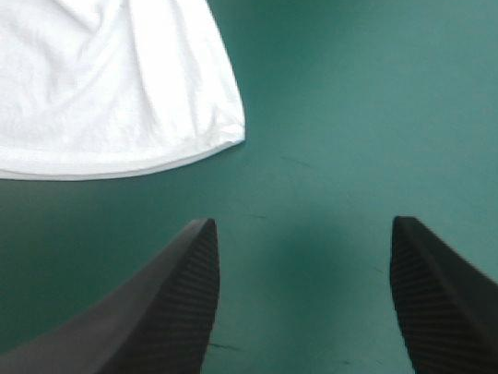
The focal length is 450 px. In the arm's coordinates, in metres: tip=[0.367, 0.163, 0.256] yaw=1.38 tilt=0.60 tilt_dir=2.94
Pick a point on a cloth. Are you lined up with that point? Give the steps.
Cloth: pixel (117, 82)
Where the gripper would land if it went straight down: (292, 244)
Error right in the picture ≈ -0.122 m
Error up in the picture ≈ 0.107 m
Picture right, in the arm's axes = (cos(yaw), sin(yaw)) = (cos(1.38), sin(1.38)) = (0.190, 0.982)
Picture up, in the arm's axes = (-sin(yaw), cos(yaw)) = (-0.982, 0.190)
Move = error right * picture right + error up * picture up = -0.122 * (0.190, 0.982) + 0.107 * (-0.982, 0.190) = (-0.128, -0.099) m
New position = tip + move = (0.367, 0.163) + (-0.128, -0.099) = (0.239, 0.064) m
Length of the move = sqrt((-0.128)^2 + (-0.099)^2) = 0.162 m
Lined up (within 0.02 m)? 0.162 >= 0.02, so no
